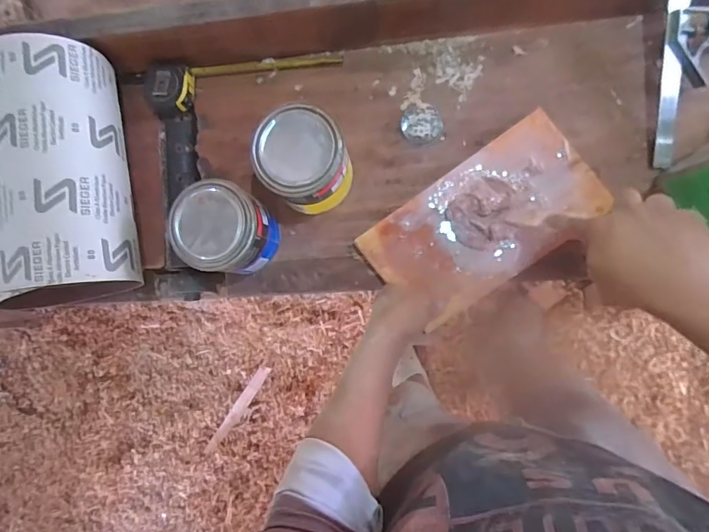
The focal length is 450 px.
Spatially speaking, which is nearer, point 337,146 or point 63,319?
point 337,146

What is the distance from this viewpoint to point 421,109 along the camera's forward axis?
0.603m

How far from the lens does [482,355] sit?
123.0 centimetres

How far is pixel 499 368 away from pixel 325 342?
45.6 cm

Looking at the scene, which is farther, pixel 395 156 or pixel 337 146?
pixel 395 156

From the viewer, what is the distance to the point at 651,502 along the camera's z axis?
28.3 centimetres

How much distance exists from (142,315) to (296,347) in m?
0.475

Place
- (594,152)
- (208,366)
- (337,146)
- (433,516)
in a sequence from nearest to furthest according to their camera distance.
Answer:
(433,516)
(337,146)
(594,152)
(208,366)

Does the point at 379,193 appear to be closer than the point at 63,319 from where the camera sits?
Yes

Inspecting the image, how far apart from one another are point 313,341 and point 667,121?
882mm

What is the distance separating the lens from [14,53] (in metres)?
0.509

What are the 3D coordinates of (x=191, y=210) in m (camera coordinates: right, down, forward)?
(-0.191, -0.064, 0.511)

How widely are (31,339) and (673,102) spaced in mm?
1663

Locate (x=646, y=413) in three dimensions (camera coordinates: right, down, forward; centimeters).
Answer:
(76.6, 38.9, 127.8)

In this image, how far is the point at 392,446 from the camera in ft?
1.741

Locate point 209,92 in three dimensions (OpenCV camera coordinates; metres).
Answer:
(-0.215, -0.256, 0.647)

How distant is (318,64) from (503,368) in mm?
902

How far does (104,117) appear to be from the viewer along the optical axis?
0.558 metres

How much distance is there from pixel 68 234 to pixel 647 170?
70.4 cm

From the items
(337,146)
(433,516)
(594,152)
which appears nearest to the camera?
(433,516)

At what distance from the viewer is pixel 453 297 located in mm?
580

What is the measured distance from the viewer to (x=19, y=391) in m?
1.315

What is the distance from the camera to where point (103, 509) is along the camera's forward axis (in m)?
1.287
